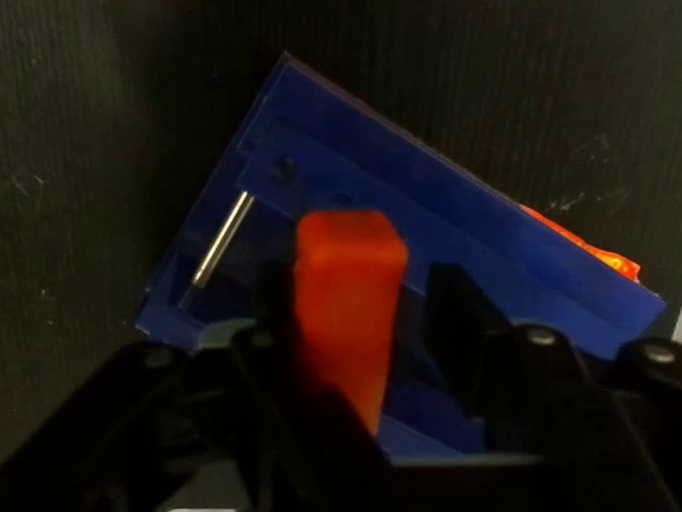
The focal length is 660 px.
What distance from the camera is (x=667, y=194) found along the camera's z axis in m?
0.286

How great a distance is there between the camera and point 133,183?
25.3cm

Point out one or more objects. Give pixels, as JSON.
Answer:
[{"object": "short metal pin", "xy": [223, 239]}]

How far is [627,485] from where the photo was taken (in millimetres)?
82

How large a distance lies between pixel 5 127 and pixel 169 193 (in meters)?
0.067

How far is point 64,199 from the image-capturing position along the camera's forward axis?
0.252 m

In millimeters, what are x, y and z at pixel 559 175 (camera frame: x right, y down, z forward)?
(85, -32, 276)

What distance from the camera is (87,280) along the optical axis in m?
0.264

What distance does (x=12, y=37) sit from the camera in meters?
0.230

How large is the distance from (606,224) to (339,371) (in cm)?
17.8

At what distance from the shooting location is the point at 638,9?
0.849ft

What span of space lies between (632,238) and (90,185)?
22.2 centimetres

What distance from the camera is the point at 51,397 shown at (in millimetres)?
283

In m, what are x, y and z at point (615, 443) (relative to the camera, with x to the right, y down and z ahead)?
(0.037, 0.025, 0.093)

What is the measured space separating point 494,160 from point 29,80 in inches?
7.11
